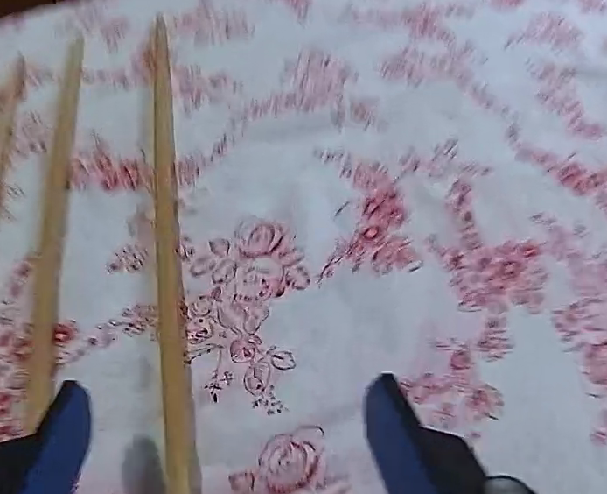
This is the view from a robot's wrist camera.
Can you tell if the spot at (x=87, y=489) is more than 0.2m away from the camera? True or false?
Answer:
False.
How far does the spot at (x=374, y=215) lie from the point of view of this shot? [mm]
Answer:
189
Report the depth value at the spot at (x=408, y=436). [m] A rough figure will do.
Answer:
0.09
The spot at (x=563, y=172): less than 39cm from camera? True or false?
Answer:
True.
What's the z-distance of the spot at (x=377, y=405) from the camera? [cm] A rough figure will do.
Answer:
11
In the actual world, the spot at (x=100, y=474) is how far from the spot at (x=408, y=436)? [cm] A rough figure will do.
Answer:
9
